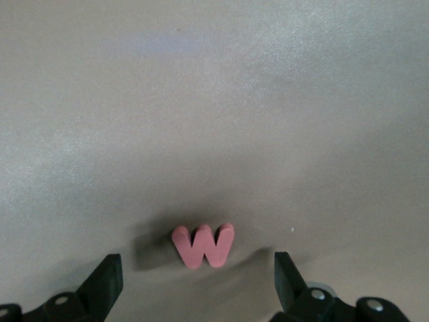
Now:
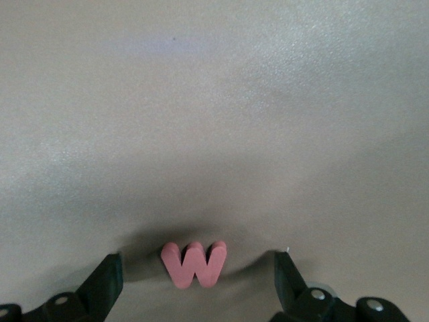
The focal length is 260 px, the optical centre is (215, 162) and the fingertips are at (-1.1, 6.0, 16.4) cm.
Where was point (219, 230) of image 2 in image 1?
[226, 213]
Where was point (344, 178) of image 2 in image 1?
[346, 160]
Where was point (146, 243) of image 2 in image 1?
[156, 228]
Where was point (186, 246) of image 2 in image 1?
[196, 229]
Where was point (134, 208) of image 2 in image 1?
[145, 194]
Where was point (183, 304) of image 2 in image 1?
[192, 288]
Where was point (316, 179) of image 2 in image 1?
[318, 161]
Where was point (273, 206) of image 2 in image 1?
[277, 190]
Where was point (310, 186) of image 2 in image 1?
[312, 168]
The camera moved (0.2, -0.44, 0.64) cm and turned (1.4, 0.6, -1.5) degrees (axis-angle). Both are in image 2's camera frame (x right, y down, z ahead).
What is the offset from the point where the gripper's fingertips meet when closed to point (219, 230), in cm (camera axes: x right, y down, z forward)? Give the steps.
Same point in image 1: (226, 213)
Lens distortion: small
Without the rotation = (226, 213) rotated by (-1.4, -0.6, 1.5) degrees = (222, 220)
Disparity in y = 220 - 230 = -10 px
Pixels from centre = 220 - 162 = 58 px
Depth = (focal length * move down - pixels from centre * move ahead) / disparity = (260 * (-0.44) - 58 * 0.64) / (-10) = (-114.4 - 37.12) / (-10) = -151.52 / (-10) = 15.2 cm
Right of the camera = (x - centre x) * depth / focal length = (219 - 215) * 15.2 / 260 = 0.2 cm
Down from the camera = (y - centre y) * depth / focal length = (230 - 162) * 15.2 / 260 = 4.0 cm
From the fingertips = (right, down, depth) - fingertips = (0.2, 4.0, 15.2) - (-1.1, 6.0, 16.4) = (1.3, -2.0, -1.2) cm
Between the fingers? no
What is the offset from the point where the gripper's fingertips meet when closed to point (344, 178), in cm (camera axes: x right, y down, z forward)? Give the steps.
Same point in image 1: (346, 160)
Lens distortion: small
Without the rotation = (346, 160) rotated by (-1.4, -0.6, 1.5) degrees = (343, 170)
Disparity in y = 170 - 178 = -8 px, too small to triangulate
Depth: about 14.4 cm
Right of the camera = (x - centre x) * depth / focal length = (344 - 215) * 14.4 / 260 = 7.1 cm
Down from the camera = (y - centre y) * depth / focal length = (178 - 162) * 14.4 / 260 = 0.9 cm
From the fingertips = (right, down, depth) - fingertips = (7.1, 0.9, 14.4) - (-1.1, 6.0, 16.4) = (8.2, -5.1, -2.0) cm
Between the fingers? no
